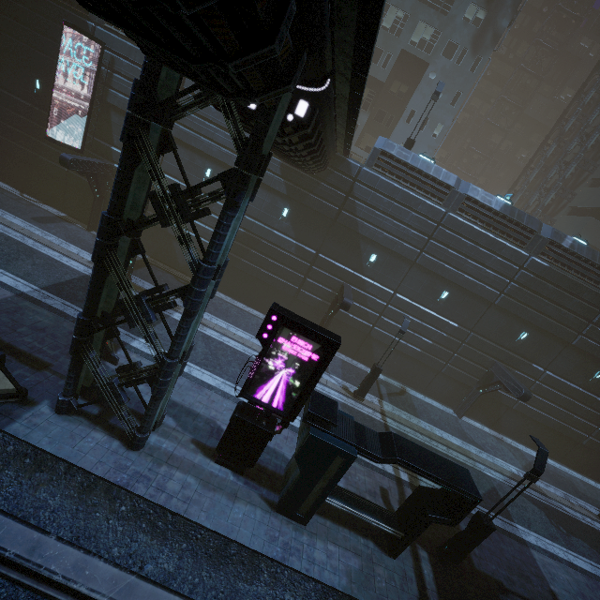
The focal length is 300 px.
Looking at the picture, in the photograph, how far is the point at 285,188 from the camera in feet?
63.5

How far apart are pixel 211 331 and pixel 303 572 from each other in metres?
11.7

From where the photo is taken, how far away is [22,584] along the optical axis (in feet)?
22.3

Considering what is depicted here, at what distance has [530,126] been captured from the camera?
49.0 meters

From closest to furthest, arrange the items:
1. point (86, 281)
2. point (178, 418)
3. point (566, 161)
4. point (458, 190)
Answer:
1. point (178, 418)
2. point (86, 281)
3. point (458, 190)
4. point (566, 161)

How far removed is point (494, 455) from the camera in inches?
778

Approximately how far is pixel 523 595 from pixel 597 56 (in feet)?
222

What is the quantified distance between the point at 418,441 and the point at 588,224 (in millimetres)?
27598

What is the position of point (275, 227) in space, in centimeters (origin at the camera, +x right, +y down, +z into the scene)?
(-169, -494, 2041)

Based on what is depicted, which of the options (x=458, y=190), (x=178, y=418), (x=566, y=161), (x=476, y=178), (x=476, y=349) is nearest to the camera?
(x=178, y=418)

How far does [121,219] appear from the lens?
7523mm

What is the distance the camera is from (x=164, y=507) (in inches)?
335

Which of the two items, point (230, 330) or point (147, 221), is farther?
point (230, 330)

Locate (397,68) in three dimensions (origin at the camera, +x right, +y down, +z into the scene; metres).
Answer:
(10.30, -24.54, 31.86)

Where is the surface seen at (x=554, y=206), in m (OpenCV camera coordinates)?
(28.56, -10.46, 33.66)

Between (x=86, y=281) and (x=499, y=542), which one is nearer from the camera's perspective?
(x=499, y=542)

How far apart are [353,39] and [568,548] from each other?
23.2m

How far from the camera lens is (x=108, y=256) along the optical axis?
7590 millimetres

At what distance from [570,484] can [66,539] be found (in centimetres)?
2916

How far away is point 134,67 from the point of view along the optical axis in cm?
1827

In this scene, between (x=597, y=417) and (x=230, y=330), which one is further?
(x=597, y=417)

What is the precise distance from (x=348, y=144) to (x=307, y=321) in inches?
432

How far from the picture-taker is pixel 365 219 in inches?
763
